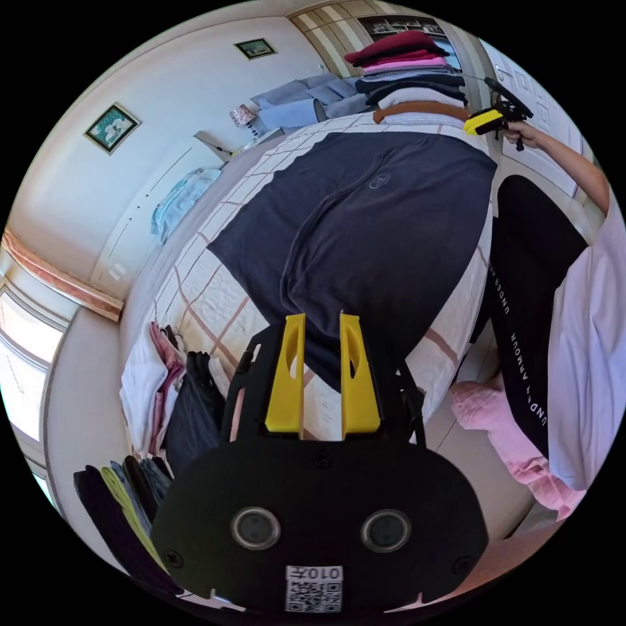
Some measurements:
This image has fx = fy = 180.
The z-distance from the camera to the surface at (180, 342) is 40.5 centimeters.
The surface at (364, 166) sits 35.0 centimeters from the camera.
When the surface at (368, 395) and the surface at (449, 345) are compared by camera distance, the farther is the surface at (449, 345).
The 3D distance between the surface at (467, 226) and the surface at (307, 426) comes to 38.2 centimeters.
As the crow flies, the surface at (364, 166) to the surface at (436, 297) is 38.5 centimeters.
